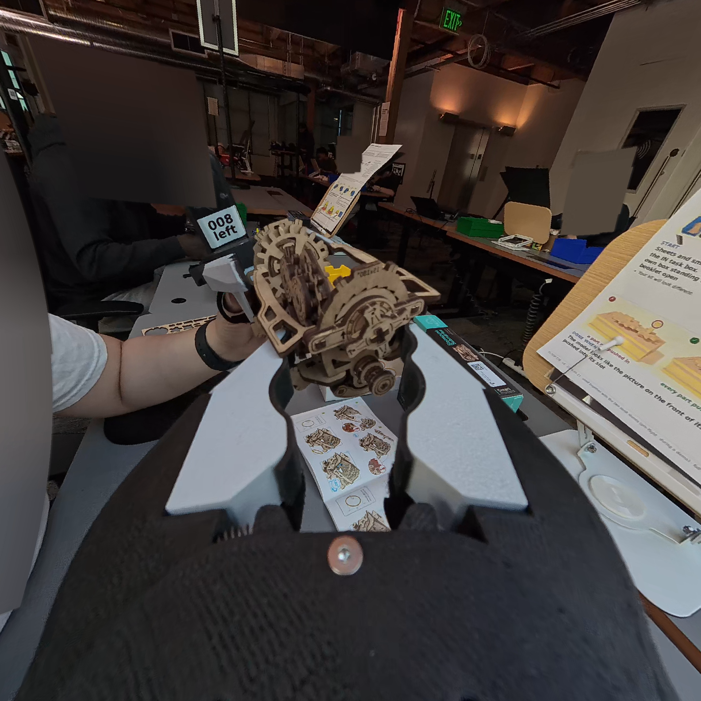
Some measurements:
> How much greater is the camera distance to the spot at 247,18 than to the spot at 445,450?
351.2 cm.
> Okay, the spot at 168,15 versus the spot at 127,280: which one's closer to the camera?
The spot at 127,280.
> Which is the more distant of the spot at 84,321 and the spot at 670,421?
The spot at 84,321.
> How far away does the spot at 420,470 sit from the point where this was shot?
6.9 cm.
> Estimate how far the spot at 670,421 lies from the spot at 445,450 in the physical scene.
37.4 cm.
